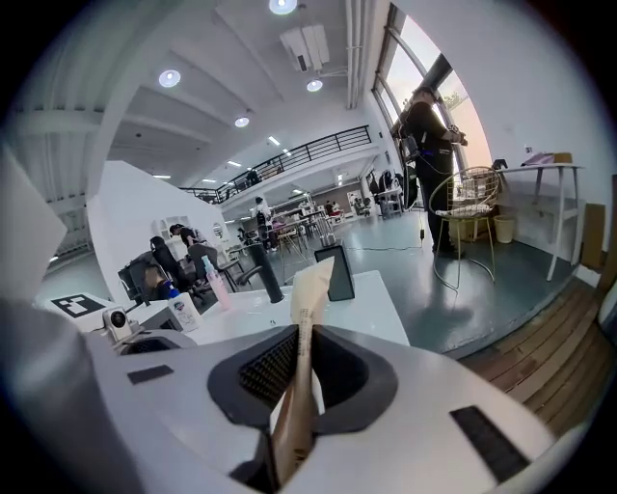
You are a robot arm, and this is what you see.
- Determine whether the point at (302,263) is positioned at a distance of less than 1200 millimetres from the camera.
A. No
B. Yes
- A. No
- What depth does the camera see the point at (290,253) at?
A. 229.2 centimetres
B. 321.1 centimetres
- B. 321.1 centimetres
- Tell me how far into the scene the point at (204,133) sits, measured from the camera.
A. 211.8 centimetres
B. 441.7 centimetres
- B. 441.7 centimetres
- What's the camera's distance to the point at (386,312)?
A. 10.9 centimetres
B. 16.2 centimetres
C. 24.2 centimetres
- C. 24.2 centimetres
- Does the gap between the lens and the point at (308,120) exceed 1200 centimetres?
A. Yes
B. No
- B. No
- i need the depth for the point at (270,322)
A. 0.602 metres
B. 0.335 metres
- B. 0.335 metres
